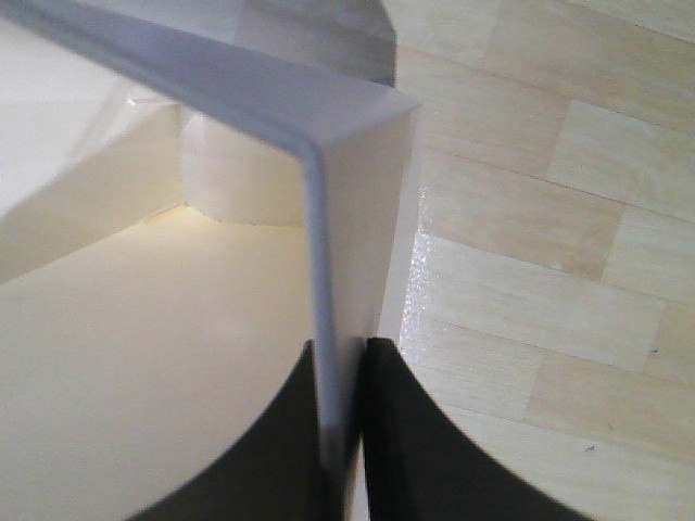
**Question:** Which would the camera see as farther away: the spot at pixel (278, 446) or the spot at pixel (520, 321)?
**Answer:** the spot at pixel (520, 321)

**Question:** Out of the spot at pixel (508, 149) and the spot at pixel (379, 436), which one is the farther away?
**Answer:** the spot at pixel (508, 149)

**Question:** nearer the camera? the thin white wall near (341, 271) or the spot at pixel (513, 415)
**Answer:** the thin white wall near (341, 271)

